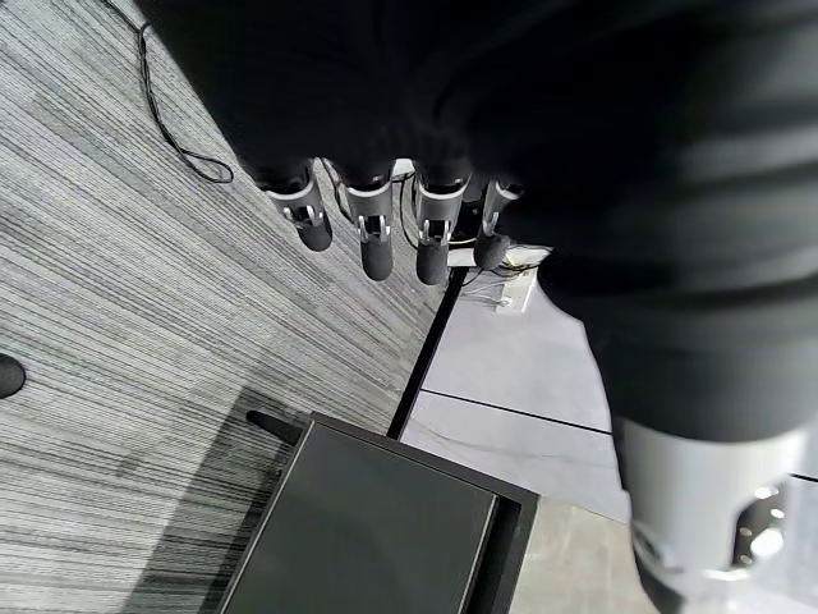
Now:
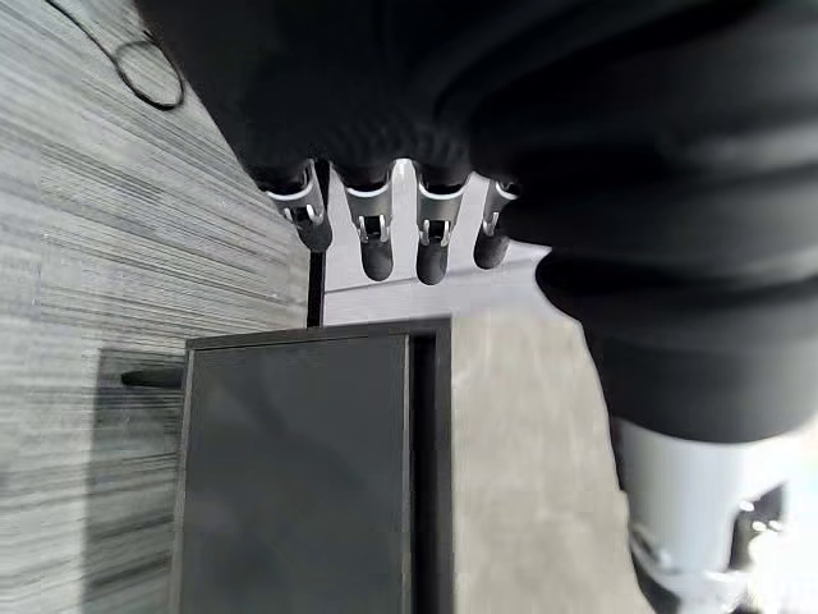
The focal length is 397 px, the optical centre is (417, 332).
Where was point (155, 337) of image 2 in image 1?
[282, 388]
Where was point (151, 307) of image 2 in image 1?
[289, 364]
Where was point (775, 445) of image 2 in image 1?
on the gripper
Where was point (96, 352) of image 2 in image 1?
[239, 388]
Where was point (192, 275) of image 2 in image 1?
[327, 348]
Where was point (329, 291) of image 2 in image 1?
[425, 389]
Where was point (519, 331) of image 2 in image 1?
[599, 539]
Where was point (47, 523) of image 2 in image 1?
[145, 514]
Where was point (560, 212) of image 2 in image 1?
on the gripper
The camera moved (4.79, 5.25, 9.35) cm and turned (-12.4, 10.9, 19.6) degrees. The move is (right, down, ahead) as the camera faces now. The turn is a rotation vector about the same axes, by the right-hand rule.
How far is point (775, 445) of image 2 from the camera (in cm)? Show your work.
Same point in image 1: it moves with the camera, so can't triangulate
Depth by eye: about 7.8 cm
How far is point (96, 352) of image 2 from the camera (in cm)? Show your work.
Same point in image 1: (239, 388)
Lens distortion: small
With the camera's turn undone = (239, 388) rotated by (12.4, -10.9, -19.6) degrees = (164, 379)
Shift in x = 164 - 96 = 68 px
Pixels from centre = 164 - 417 = -253 px
Depth = (focal length * move right - pixels from centre * move ahead) / shift = (397 * 4.79 - (-253) * 9.35) / 68 = (1901.63 - (-2365.55)) / 68 = 4267.18 / 68 = 62.8 cm
